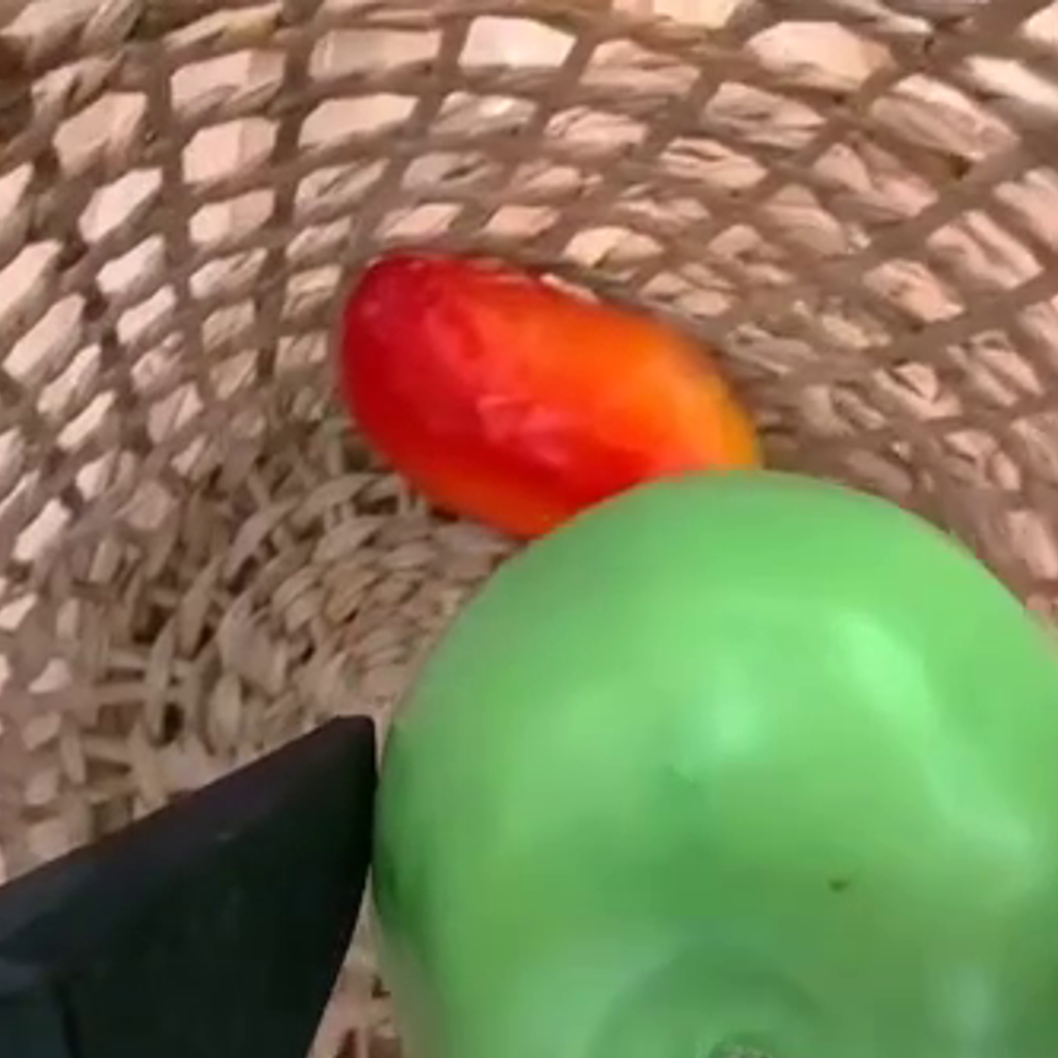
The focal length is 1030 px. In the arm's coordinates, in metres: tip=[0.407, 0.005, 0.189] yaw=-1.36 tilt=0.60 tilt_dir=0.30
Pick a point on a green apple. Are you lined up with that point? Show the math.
Green apple: at (751, 808)
Spot straight below the gripper: (759, 750)
Error right in the picture ≈ -0.001 m
Error up in the picture ≈ -0.007 m
Picture right, in the arm's axes = (cos(yaw), sin(yaw)) = (cos(-1.36), sin(-1.36)) = (0.209, -0.978)
Picture up, in the arm's axes = (-sin(yaw), cos(yaw)) = (0.978, 0.209)
Move = error right × picture right + error up × picture up = -0.001 × (0.209, -0.978) + (-0.007) × (0.978, 0.209) = (-0.007, 0.000) m
Goal = tip + move = (0.407, 0.005) + (-0.007, 0.000) = (0.400, 0.005) m
Distance to move = √((-0.007)² + 0.000²) = 0.007 m
Lined up (within 0.02 m)? 0.007 < 0.02, so yes
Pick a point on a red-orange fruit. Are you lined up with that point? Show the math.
Red-orange fruit: at (529, 395)
Spot straight below the gripper: (759, 750)
Error right in the picture ≈ -0.048 m
Error up in the picture ≈ 0.091 m
Picture right, in the arm's axes = (cos(yaw), sin(yaw)) = (cos(-1.36), sin(-1.36)) = (0.209, -0.978)
Picture up, in the arm's axes = (-sin(yaw), cos(yaw)) = (0.978, 0.209)
Move = error right × picture right + error up × picture up = -0.048 × (0.209, -0.978) + 0.091 × (0.978, 0.209) = (0.079, 0.066) m
Goal = tip + move = (0.407, 0.005) + (0.079, 0.066) = (0.486, 0.071) m
Distance to move = √(0.079² + 0.066²) = 0.103 m
Lined up (within 0.02 m)? 0.103 ≥ 0.02, so no
